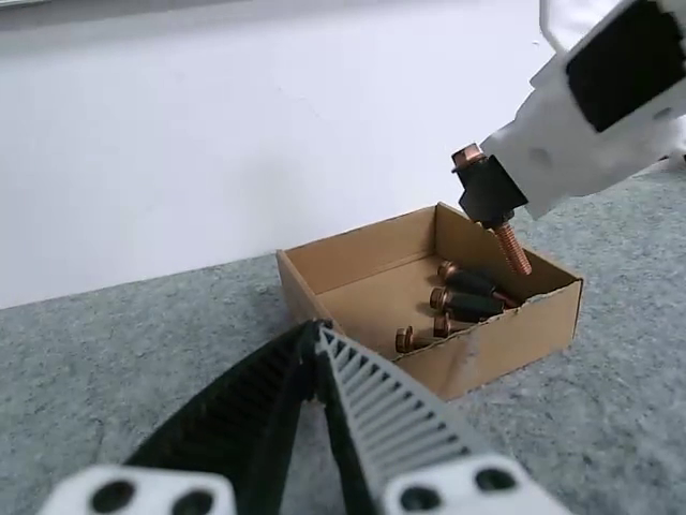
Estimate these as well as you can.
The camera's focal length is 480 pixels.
Depth comparison of point (612, 123) and point (321, 85): the farther is point (321, 85).
Between point (340, 131) and point (653, 184), the one closer to the camera is point (340, 131).
The camera is separated from point (464, 493) by 7.2 centimeters.
Point (223, 214) sits 45.8 centimeters from the camera.
The depth of point (196, 278) is 45.6 centimeters.
As the crow flies, point (653, 184) to point (612, 123) is 43.7 centimeters.
